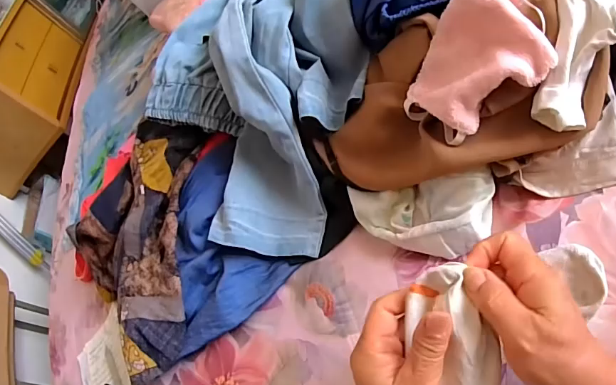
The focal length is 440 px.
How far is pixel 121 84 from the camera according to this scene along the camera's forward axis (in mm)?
1000

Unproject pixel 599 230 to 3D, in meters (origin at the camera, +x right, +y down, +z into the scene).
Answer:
(0.243, 0.030, 0.309)

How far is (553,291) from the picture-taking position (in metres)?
0.229

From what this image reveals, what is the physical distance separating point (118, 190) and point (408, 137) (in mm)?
472

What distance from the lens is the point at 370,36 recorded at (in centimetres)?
41.8

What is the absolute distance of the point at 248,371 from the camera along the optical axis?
457mm

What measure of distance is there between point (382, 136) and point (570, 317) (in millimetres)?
242

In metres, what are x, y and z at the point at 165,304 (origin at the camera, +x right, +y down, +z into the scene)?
(-0.183, 0.130, 0.511)

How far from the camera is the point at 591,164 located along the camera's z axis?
0.325 m

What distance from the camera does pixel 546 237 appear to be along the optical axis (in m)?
0.333

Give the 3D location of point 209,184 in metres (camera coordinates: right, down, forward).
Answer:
(-0.123, -0.011, 0.529)

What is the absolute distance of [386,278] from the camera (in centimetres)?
40.4

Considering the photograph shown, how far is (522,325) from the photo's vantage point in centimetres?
22.7

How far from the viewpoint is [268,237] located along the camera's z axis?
49.8 cm
